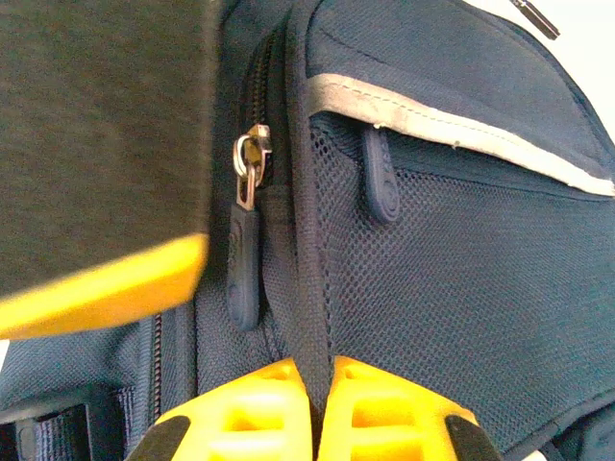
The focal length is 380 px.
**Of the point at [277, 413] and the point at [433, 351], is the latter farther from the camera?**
Yes.

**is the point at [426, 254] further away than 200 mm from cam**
No.

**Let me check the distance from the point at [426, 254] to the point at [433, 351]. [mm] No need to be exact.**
28 mm.

